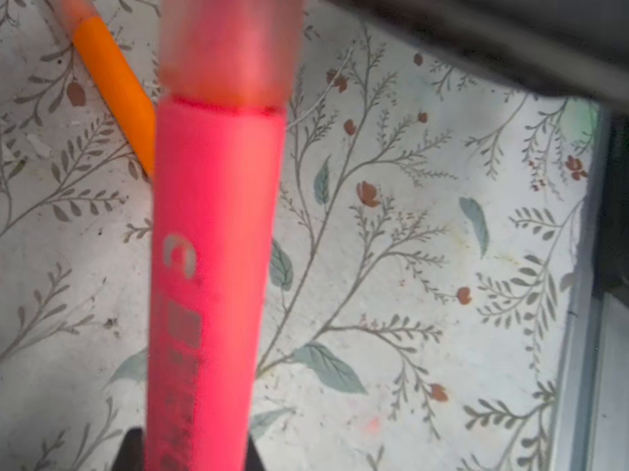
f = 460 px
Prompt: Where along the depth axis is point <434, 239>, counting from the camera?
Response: approx. 23.3 cm

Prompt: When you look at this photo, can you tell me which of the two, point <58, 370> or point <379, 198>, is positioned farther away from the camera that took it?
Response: point <379, 198>

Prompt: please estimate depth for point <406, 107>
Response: approx. 25.4 cm

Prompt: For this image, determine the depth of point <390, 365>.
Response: approx. 19.9 cm

